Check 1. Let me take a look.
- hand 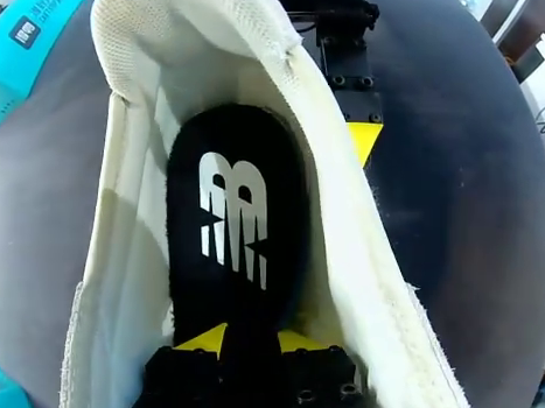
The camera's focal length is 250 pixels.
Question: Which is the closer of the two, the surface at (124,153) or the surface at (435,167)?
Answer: the surface at (124,153)

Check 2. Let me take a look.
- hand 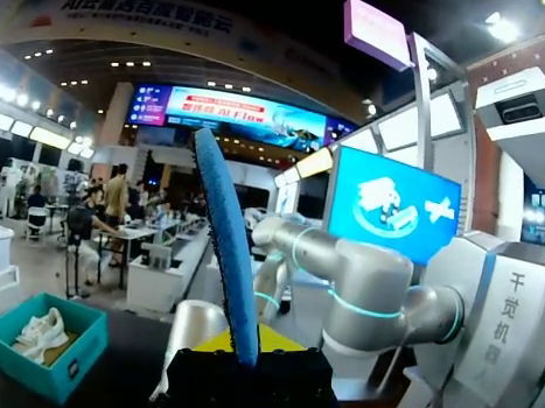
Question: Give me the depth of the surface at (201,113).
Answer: 5811 mm

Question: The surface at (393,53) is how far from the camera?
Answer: 1680 mm

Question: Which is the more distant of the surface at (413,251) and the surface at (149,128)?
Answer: the surface at (149,128)

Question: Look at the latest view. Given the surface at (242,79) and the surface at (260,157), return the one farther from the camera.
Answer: the surface at (260,157)

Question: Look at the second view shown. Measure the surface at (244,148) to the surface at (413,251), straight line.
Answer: 5244 mm

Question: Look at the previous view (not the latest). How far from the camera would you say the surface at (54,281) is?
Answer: 143 mm

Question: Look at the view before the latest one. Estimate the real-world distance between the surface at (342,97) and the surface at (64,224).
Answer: 216 mm

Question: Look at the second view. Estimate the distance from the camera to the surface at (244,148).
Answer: 6168 mm

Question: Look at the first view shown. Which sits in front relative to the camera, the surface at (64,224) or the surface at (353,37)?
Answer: the surface at (353,37)

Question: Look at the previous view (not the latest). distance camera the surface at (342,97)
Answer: 88 mm

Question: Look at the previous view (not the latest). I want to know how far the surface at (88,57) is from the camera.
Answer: 193 mm

